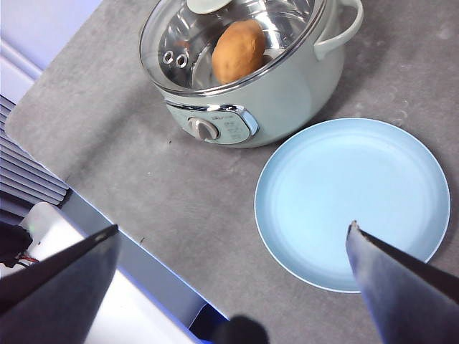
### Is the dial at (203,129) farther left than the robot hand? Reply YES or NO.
YES.

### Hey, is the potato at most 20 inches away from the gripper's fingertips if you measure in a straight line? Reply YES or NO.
YES.

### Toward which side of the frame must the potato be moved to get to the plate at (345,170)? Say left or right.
Right.

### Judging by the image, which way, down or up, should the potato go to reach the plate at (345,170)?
Down.

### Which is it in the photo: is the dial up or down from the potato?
Down.

